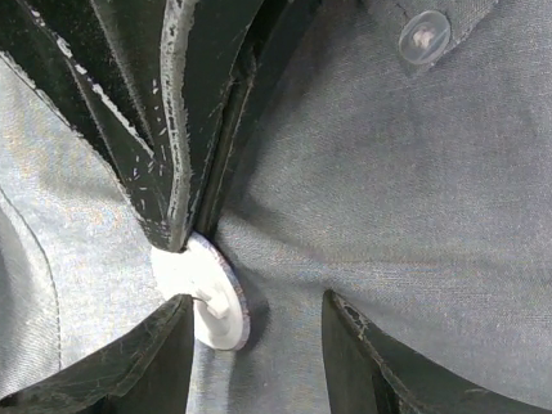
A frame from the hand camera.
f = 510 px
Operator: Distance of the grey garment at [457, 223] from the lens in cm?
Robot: 13.6 cm
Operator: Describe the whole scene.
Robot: A grey woven cloth with stitched seams fills the background. A white disc rests against it, touching the tip of a scuffed black object that comes in from the top. Two dark gripper fingers reach in from the bottom, one on either side of the view.
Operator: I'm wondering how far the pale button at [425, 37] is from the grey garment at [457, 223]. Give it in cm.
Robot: 4.8 cm
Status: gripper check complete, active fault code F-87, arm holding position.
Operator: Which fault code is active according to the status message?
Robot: Fault code F-87
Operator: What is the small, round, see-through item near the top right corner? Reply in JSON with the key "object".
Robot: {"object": "button"}
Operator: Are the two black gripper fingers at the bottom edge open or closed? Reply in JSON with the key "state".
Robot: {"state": "open"}
